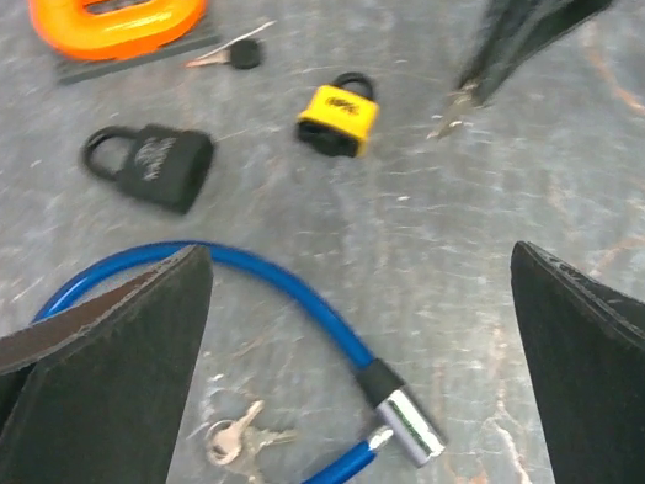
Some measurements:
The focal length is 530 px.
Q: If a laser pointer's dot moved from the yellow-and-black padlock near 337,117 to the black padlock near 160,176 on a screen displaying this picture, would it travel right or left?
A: left
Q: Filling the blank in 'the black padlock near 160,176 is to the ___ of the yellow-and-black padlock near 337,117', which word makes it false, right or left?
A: right
